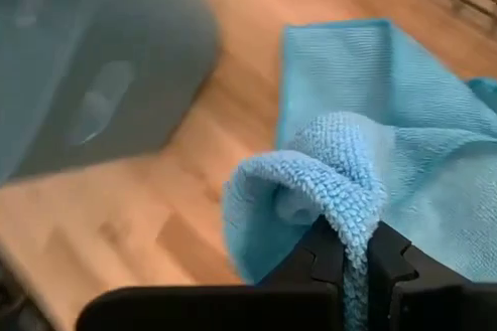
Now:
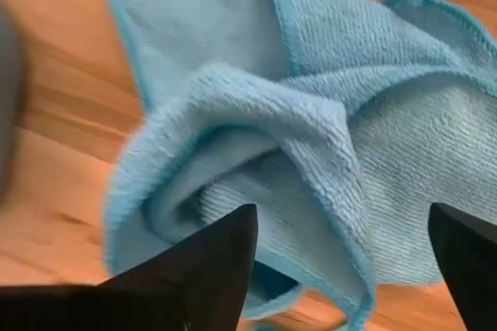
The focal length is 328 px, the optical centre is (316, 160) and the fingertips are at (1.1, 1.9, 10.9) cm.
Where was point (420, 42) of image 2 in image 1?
[488, 118]
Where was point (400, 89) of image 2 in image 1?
[469, 148]
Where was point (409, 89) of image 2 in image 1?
[476, 150]
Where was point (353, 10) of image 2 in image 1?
[444, 84]
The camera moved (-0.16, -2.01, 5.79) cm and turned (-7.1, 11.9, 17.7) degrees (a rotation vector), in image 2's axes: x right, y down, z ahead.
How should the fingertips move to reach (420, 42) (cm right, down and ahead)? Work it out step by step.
In image 1: (488, 118)
Lens distortion: small
Without the rotation = (488, 118) rotated by (7.1, -11.9, -17.7) degrees = (388, 43)
Disparity in x = 388 - 420 = -32 px
Pixels from centre = 388 - 316 = 72 px
Depth = (focal length * move right - pixels from centre * move ahead) / disparity = (328 * (-0.16) - 72 * 5.79) / (-32) = (-52.48 - 416.88) / (-32) = -469.36 / (-32) = 14.7 cm
Right of the camera = (x - centre x) * depth / focal length = (420 - 316) * 14.7 / 328 = 4.7 cm
Down from the camera = (y - centre y) * depth / focal length = (42 - 160) * 14.7 / 328 = -5.3 cm
From the fingertips = (right, down, depth) - fingertips = (4.7, -5.3, 14.7) - (1.1, 1.9, 10.9) = (3.6, -7.2, 3.8) cm
Between the fingers? no
